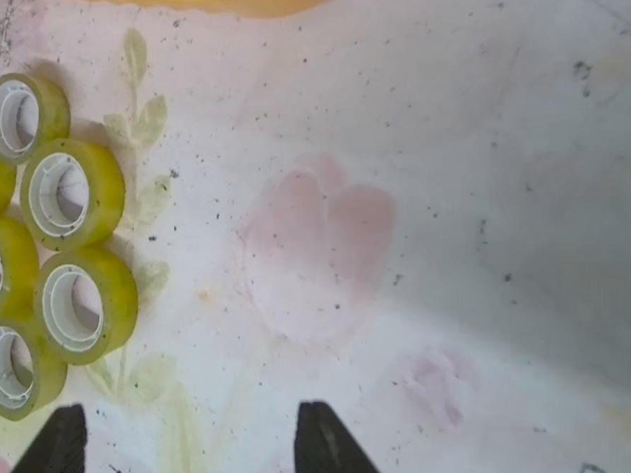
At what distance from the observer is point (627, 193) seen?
16.6 centimetres

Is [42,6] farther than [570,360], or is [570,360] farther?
[42,6]

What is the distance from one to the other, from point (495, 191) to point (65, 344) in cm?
17.8

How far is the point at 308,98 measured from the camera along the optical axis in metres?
0.182

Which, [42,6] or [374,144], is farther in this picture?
[42,6]

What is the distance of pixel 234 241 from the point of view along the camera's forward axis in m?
0.195

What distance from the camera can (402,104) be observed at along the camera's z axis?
17.5 cm

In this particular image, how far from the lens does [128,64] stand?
0.651 ft

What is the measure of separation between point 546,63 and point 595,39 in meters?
0.013

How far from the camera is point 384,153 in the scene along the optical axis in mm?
179

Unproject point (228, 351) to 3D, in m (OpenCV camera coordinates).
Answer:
(-0.037, 0.043, 0.201)

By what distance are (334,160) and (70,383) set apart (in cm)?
16.1

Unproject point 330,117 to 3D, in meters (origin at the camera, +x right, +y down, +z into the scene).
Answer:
(0.005, -0.042, 0.181)

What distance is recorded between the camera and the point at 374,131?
0.178m

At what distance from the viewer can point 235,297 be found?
0.648 ft

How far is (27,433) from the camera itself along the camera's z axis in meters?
0.233

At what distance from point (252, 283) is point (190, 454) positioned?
75 mm

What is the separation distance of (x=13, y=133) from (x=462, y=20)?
20.4 cm

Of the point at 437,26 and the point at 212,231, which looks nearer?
the point at 437,26

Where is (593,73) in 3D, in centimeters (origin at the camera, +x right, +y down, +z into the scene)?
(7.9, -4.7, 16.3)

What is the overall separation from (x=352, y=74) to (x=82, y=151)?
0.381 ft
